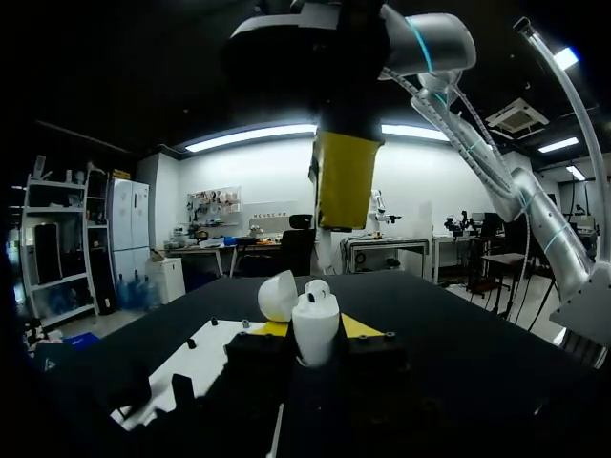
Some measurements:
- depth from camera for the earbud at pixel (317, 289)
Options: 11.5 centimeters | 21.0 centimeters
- 11.5 centimeters
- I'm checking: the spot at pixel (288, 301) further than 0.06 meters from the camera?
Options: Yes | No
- Yes
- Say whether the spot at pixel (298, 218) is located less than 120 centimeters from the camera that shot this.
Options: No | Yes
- No
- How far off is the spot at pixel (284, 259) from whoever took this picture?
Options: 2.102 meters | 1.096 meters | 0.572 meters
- 2.102 meters
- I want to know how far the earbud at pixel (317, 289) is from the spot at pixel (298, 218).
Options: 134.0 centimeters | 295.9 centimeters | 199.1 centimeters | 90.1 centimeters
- 199.1 centimeters
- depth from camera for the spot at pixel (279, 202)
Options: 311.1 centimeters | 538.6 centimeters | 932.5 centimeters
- 311.1 centimeters
